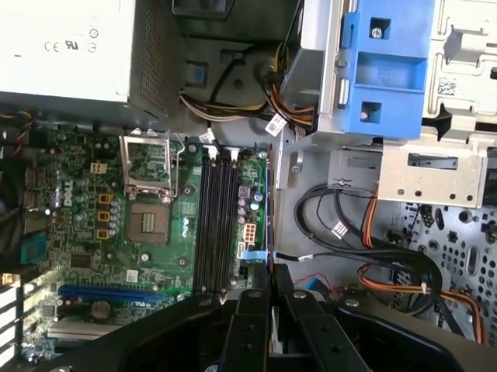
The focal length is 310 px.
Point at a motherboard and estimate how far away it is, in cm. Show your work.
Pixel: (126, 255)
Edge pixels: (47, 247), (242, 253)
Apparent span = √((242 − 47)² + (253 − 247)²) = 195 px
Physical span ≈ 20.4 cm
Depth = focal length × physical span ÷ apparent span = 310 × 20.4 ÷ 195 = 32.4 cm
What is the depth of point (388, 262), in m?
0.301
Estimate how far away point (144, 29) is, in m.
0.180
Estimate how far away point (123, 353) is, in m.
0.078
